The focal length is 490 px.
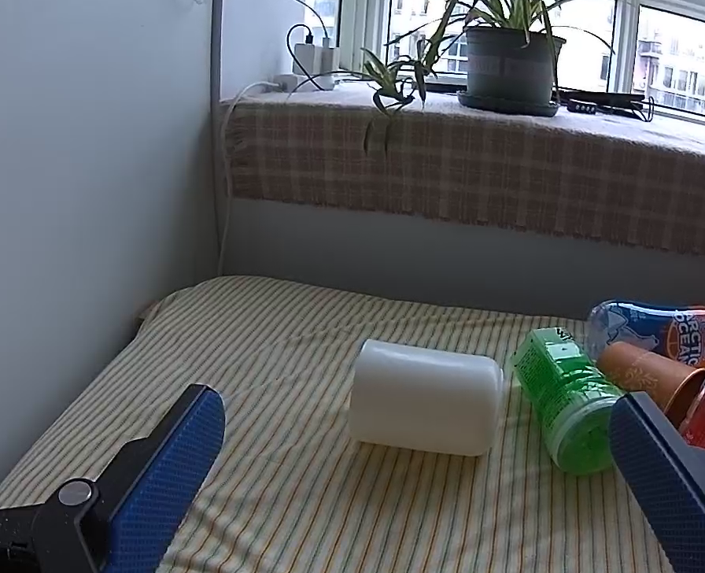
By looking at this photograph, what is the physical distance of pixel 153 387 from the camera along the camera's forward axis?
1.250 ft

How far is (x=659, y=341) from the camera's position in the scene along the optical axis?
1.198 feet

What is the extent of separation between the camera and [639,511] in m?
0.259

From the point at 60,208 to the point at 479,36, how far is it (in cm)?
54.9

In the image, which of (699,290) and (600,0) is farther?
(600,0)

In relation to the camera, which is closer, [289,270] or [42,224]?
[42,224]

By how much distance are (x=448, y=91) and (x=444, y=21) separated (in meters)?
0.305

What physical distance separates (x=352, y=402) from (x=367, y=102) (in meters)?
0.406

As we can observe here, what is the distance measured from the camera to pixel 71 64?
14.35 inches

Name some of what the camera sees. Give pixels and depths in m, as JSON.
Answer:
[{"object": "white plastic cup", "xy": [426, 404], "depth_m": 0.297}]

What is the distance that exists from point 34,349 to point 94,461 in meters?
0.154

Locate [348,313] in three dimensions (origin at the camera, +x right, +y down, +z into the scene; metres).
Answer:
(-0.004, 0.028, 0.497)

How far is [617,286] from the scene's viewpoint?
54.9 centimetres

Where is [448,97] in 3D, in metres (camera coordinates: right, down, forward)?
(0.143, -0.291, 0.695)

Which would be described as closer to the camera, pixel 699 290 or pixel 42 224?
pixel 42 224

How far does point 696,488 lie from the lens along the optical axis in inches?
2.53

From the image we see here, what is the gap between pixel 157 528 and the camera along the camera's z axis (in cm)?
7.9

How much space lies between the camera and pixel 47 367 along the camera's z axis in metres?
0.401
